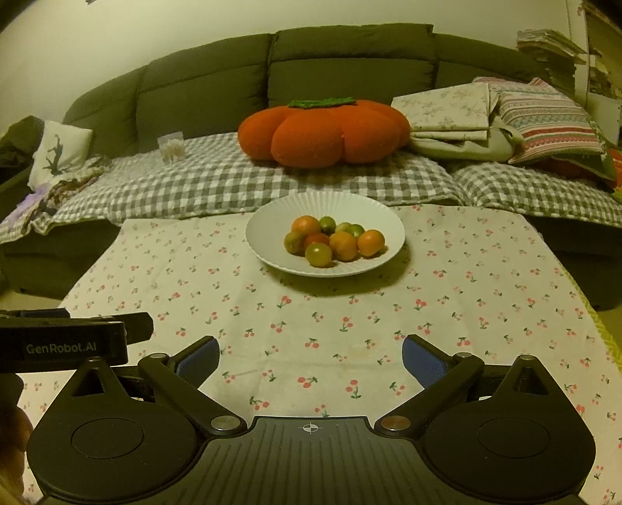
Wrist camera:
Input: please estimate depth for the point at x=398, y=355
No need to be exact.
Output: 25 cm
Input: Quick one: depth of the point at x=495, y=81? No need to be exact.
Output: 56 cm
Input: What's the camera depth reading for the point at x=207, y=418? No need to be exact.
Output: 6 cm
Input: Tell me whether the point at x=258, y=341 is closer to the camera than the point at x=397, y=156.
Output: yes
